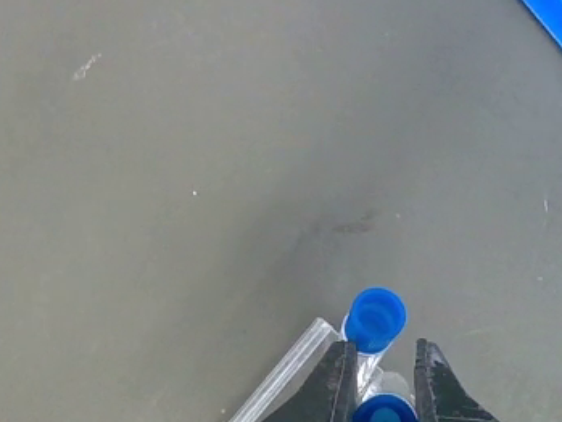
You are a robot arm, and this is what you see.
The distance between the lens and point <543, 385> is 21.9 centimetres.
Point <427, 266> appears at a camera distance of 22.8 centimetres.
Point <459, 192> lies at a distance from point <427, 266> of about 3.1 centimetres.
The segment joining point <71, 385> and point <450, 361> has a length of 13.4 centimetres.
